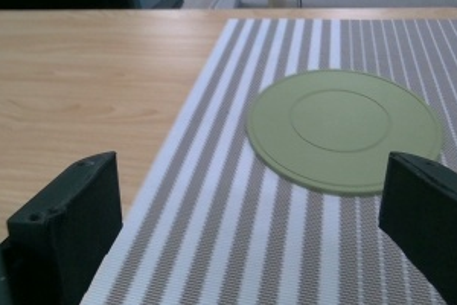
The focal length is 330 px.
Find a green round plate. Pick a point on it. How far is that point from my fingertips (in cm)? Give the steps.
Where the fingertips would meet: pixel (249, 168), depth ≈ 11.2 cm
Green round plate: pixel (332, 118), depth ≈ 28.9 cm
Forward = object depth − fingertip depth = 28.9 − 11.2 = 17.7 cm
Right of the fingertips ≈ 8.7 cm
Down from the fingertips ≈ -3.4 cm
Total distance = √(forward² + right² + down²) = √(17.7² + 8.7² + (-3.4)²) = 20.0 cm
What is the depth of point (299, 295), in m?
0.192
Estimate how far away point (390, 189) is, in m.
0.088
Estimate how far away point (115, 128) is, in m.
0.320
